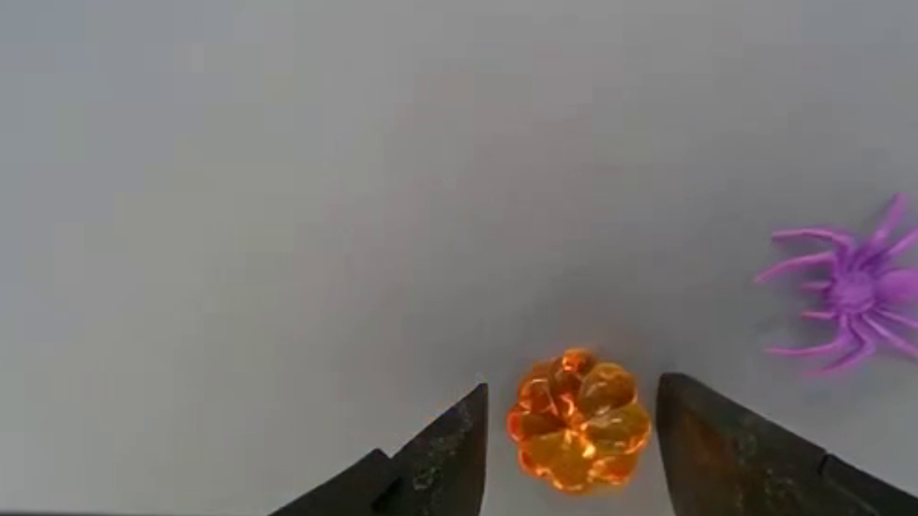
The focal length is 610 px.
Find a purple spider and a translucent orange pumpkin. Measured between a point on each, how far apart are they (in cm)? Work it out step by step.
Purple spider: at (866, 290), depth: about 9.5 cm
Translucent orange pumpkin: at (580, 427), depth: about 9.9 cm
Gap in the image plane: about 5.0 cm
Depth gap = 9.9 - 9.5 = 0.4 cm
Total distance = sqrt(gap in the image plane^2 + depth gap^2) = sqrt(5.0^2 + 0.4^2) = 5.0 cm
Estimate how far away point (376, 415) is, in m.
0.110
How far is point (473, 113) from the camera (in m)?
0.100
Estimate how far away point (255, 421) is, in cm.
11.3
